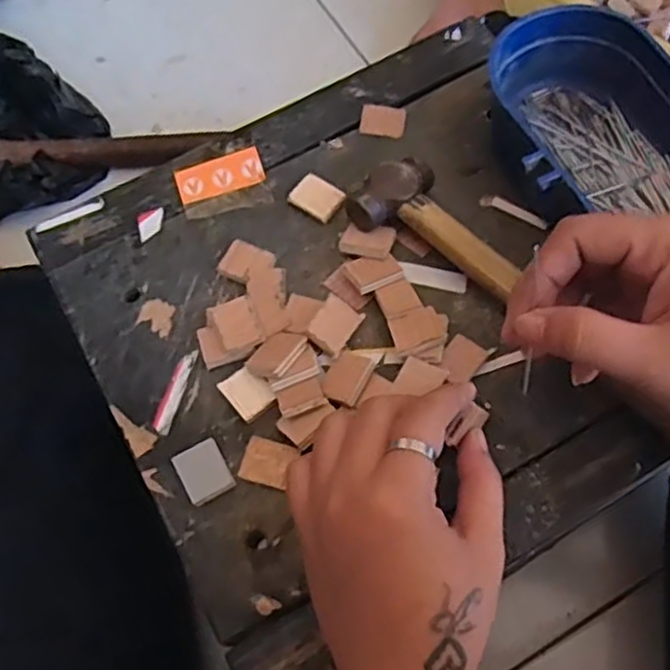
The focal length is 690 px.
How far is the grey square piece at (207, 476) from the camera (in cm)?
30.8
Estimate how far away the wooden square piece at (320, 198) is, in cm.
35.7
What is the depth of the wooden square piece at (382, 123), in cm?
37.8
